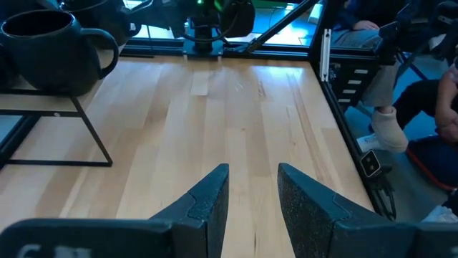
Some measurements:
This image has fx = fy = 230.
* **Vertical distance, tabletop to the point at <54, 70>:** 21.1 centimetres
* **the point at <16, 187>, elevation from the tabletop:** 0.0 centimetres
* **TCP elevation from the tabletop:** 31.3 centimetres
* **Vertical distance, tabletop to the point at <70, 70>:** 20.6 centimetres
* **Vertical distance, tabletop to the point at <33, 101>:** 15.3 centimetres
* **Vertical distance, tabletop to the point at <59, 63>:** 22.0 centimetres
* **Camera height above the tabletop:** 40.6 centimetres
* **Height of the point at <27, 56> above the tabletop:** 23.2 centimetres
